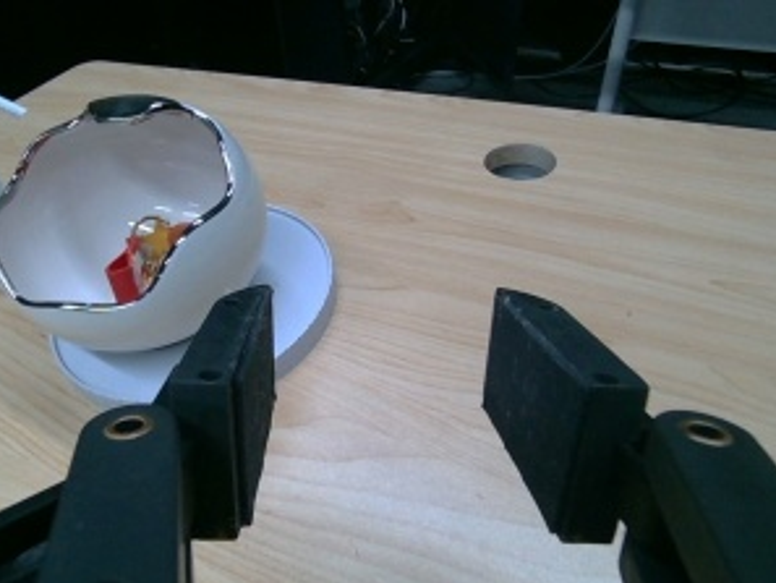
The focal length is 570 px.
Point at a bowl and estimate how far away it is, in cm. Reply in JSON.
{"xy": [126, 215], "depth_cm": 34.3}
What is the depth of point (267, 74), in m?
1.628
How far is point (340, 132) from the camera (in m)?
0.472
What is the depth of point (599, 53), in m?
1.752
